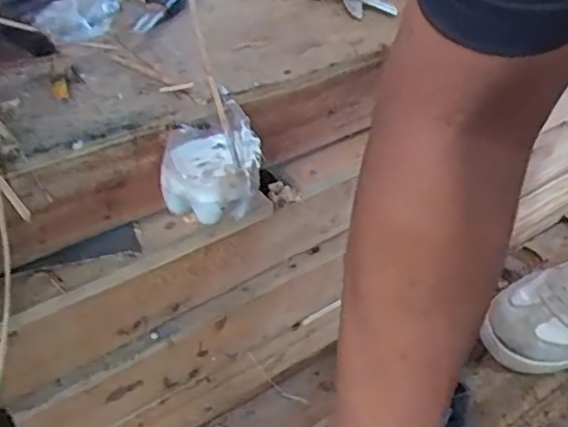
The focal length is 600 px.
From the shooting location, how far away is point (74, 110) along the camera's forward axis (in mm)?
337

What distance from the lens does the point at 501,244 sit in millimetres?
279

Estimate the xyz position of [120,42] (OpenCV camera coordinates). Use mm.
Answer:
(-111, -116, 407)

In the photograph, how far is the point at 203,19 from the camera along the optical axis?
0.45 metres

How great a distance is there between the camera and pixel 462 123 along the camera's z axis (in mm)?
236

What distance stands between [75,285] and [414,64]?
0.22m

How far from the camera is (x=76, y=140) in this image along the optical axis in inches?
12.46

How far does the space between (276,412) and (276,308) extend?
130 mm

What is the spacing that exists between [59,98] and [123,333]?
0.15m

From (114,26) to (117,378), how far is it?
24.1 cm

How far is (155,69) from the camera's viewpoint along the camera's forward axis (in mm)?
376

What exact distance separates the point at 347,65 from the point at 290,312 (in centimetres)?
19.3

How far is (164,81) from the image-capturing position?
363 mm

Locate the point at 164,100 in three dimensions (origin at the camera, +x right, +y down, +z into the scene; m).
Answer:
(-0.069, -0.065, 0.348)

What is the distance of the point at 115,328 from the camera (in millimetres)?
376

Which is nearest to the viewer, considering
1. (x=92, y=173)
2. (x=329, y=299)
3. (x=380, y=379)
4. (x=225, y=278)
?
(x=380, y=379)

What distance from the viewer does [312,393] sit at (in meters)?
0.56

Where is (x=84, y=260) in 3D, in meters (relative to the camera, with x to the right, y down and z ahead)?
(-0.116, 0.027, 0.349)

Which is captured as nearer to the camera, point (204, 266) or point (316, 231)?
point (204, 266)

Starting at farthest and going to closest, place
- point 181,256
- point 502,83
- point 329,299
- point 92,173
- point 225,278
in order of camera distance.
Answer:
1. point 329,299
2. point 225,278
3. point 181,256
4. point 92,173
5. point 502,83

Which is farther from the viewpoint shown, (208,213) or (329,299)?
(329,299)

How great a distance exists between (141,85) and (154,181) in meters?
0.06

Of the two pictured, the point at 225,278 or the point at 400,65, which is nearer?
the point at 400,65
